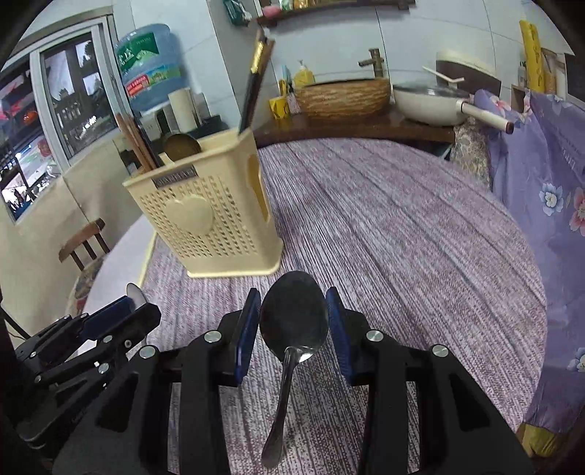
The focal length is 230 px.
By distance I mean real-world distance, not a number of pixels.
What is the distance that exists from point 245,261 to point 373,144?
423 mm

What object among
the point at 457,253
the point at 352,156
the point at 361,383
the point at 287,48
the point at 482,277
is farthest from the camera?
the point at 287,48

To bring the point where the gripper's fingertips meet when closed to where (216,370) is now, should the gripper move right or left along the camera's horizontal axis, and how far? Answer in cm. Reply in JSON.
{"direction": "left", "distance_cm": 2.7}

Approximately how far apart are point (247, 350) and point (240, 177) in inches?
5.44

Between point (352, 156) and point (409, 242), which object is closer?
point (409, 242)

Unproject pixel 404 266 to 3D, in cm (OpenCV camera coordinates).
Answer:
(12.2, 3.2, 22.2)

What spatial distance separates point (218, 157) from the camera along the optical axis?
161 mm

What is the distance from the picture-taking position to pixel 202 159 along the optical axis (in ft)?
0.536

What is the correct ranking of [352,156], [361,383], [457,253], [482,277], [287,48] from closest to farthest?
1. [361,383]
2. [482,277]
3. [457,253]
4. [352,156]
5. [287,48]

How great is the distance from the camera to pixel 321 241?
0.281 metres

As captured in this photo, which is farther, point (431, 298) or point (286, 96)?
point (286, 96)

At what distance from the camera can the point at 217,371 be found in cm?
6.4

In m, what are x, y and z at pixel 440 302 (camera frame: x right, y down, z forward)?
(0.144, 0.064, 0.178)

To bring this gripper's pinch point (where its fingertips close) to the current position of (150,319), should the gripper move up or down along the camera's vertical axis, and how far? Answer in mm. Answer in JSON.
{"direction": "down", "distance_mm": 19}

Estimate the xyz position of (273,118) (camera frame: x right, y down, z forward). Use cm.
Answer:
(-9.2, -57.9, 99.8)

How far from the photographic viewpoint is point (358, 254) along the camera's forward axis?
251 millimetres

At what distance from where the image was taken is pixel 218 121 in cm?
78.6

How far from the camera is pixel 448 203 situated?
0.913 ft

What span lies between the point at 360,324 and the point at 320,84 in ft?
3.459

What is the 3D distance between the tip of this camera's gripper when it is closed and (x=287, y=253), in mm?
150

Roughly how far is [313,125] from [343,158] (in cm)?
34.8

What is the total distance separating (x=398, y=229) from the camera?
26.6 centimetres

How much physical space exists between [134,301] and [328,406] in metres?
0.171

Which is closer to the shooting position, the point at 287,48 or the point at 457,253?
the point at 457,253

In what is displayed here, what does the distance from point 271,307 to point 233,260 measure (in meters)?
0.153

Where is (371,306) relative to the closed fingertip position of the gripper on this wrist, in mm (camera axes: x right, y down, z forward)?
(74, 30, 69)

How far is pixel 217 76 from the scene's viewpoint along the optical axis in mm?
704
